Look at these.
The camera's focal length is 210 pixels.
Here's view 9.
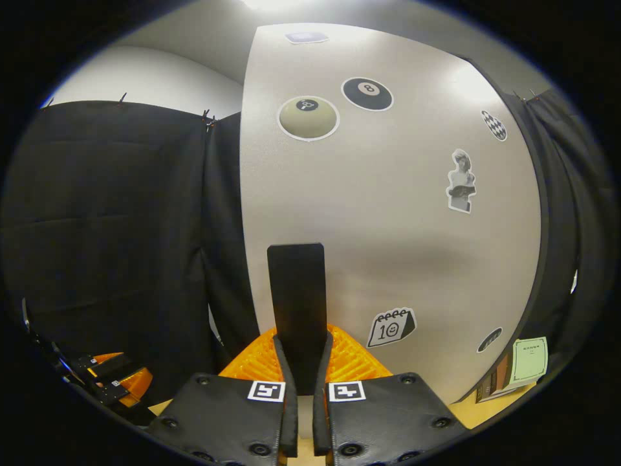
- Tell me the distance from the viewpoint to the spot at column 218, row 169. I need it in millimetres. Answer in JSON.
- {"answer_mm": 640}
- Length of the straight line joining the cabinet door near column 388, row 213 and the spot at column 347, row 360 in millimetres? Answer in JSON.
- {"answer_mm": 113}
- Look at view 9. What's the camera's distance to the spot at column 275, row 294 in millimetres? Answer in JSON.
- {"answer_mm": 111}
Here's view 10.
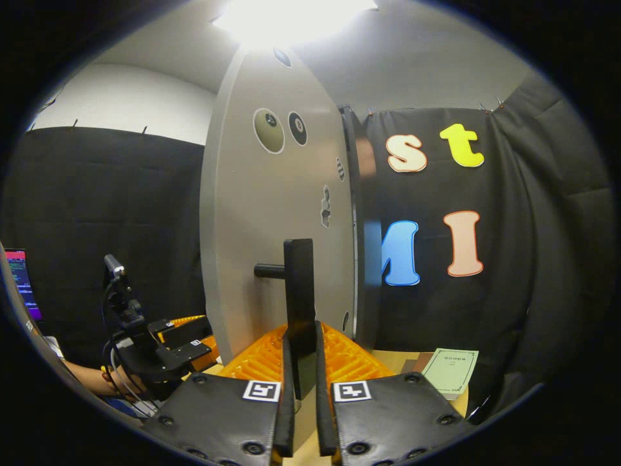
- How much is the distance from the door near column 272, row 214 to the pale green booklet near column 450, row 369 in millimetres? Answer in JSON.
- {"answer_mm": 668}
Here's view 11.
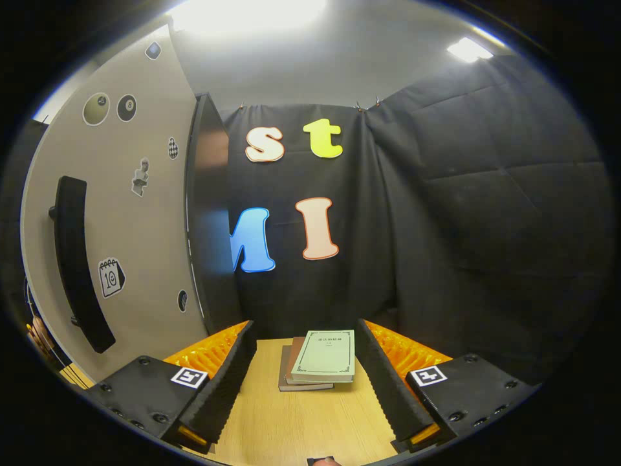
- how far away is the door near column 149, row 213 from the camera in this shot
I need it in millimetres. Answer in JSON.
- {"answer_mm": 230}
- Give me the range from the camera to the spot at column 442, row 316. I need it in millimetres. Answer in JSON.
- {"answer_mm": 552}
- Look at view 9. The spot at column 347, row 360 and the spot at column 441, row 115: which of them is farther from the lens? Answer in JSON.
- {"answer": "spot at column 441, row 115"}
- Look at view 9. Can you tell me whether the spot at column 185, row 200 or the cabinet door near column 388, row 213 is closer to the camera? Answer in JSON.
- {"answer": "cabinet door near column 388, row 213"}
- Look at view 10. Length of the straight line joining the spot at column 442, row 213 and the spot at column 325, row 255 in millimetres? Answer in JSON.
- {"answer_mm": 748}
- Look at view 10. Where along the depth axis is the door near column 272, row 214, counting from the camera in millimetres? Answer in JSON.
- {"answer_mm": 147}
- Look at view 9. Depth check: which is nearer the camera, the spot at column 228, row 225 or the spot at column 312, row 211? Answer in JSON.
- {"answer": "spot at column 312, row 211"}
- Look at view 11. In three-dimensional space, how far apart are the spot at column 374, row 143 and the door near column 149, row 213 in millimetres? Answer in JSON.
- {"answer_mm": 966}
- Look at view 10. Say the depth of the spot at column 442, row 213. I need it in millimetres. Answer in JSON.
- {"answer_mm": 753}
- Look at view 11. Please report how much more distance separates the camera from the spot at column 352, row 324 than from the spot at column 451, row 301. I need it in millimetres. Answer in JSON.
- {"answer_mm": 339}
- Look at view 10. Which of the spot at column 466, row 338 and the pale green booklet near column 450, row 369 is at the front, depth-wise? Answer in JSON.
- {"answer": "pale green booklet near column 450, row 369"}
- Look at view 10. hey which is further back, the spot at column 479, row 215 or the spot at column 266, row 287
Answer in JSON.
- {"answer": "spot at column 479, row 215"}
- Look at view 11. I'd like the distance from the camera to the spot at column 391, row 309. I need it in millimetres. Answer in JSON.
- {"answer_mm": 800}
